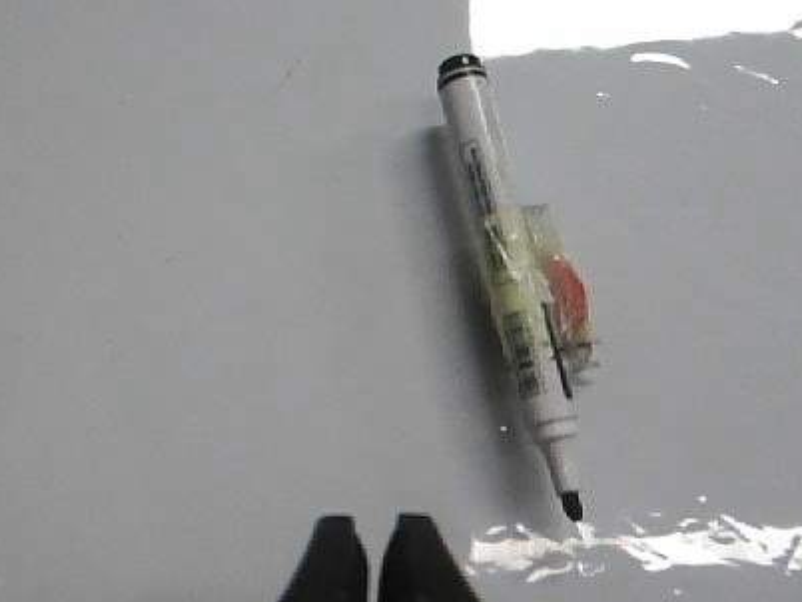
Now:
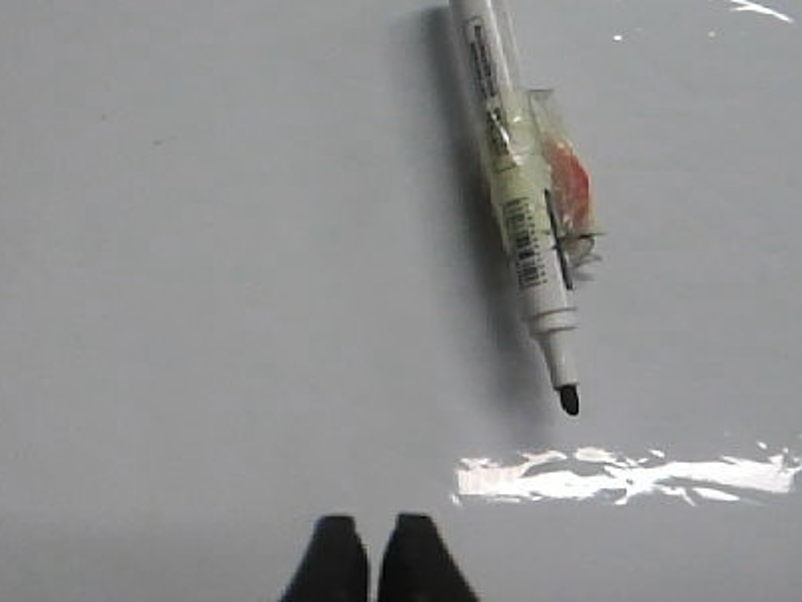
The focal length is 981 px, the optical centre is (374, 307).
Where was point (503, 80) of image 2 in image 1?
[500, 199]
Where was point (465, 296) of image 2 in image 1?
[468, 399]
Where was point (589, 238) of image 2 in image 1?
[587, 346]
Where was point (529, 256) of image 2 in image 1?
[529, 366]
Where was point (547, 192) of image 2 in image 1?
[545, 305]
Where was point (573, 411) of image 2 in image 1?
[576, 516]
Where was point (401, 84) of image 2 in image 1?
[405, 197]
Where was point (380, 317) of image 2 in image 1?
[386, 421]
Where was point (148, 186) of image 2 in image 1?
[163, 296]
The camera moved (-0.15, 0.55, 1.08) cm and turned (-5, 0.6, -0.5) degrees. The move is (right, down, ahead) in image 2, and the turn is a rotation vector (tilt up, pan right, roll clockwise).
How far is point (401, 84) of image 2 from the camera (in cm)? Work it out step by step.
Match in image 1: (405, 197)
Lens distortion: small
Corrected for the turn = (405, 197) rotated by (5, -0.6, 0.5) degrees = (396, 110)
Disparity in y = 110 - 84 = 26 px
Pixels from centre = 110 - 307 = -197 px
Depth = (focal length * move down - pixels from centre * move ahead) / disparity = (981 * 0.55 - (-197) * 1.08) / 26 = (539.55 - (-212.76)) / 26 = 752.31 / 26 = 28.9 cm
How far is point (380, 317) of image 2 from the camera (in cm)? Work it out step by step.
Match in image 1: (386, 421)
Lens distortion: small
Corrected for the turn = (386, 421) rotated by (5, -0.6, 0.5) degrees = (375, 335)
Disparity in y = 335 - 317 = 18 px
Pixels from centre = 335 - 307 = 28 px
Depth = (focal length * move down - pixels from centre * move ahead) / disparity = (981 * 0.55 - 28 * 1.08) / 18 = (539.55 - 30.24) / 18 = 509.31 / 18 = 28.3 cm
